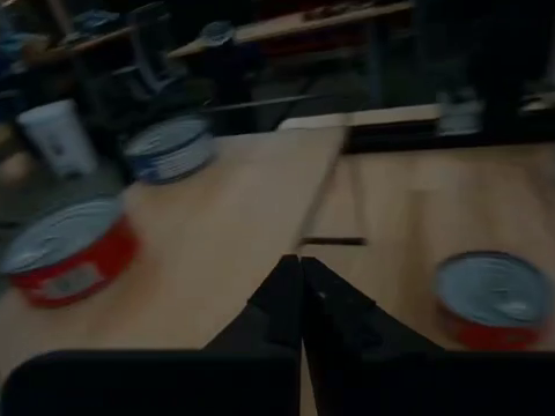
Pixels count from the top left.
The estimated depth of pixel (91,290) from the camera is 0.2 m.
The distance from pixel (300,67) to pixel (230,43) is 2.4 m.
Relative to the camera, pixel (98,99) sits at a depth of 3.3 m.
